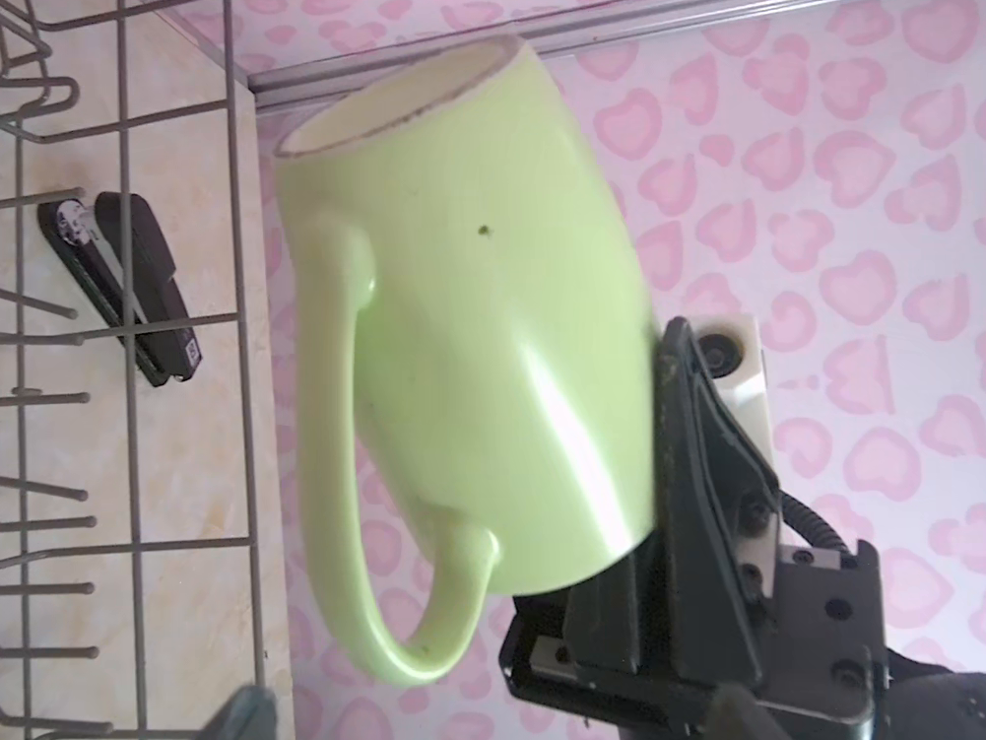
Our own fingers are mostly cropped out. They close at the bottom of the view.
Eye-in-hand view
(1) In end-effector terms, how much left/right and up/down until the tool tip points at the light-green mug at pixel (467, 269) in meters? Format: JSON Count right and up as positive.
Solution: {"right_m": -0.002, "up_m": 0.044}
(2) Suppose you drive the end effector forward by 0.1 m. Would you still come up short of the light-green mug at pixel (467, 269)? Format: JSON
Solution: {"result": false}
